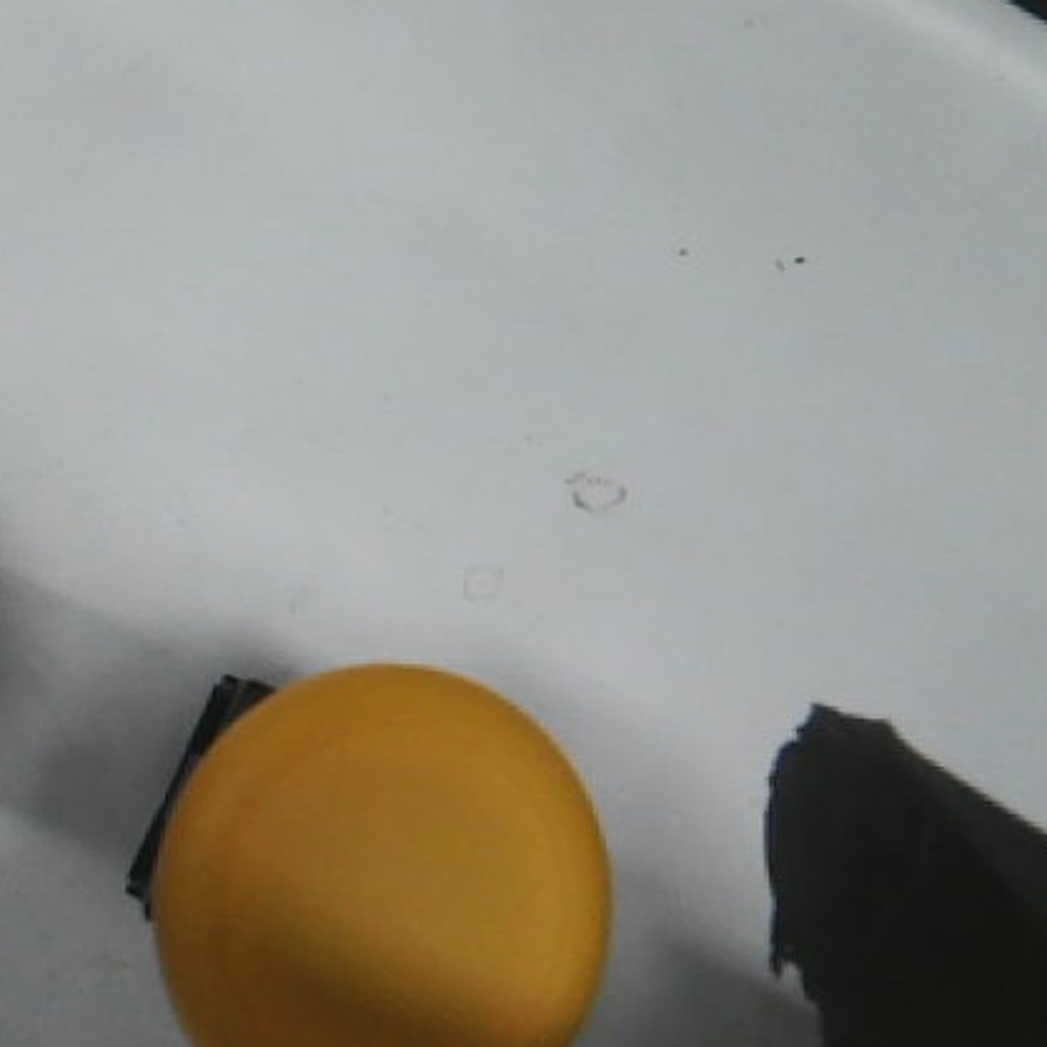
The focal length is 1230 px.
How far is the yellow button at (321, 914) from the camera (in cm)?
10.5
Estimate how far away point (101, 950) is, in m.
0.167
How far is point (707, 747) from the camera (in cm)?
18.7
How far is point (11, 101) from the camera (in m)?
0.185
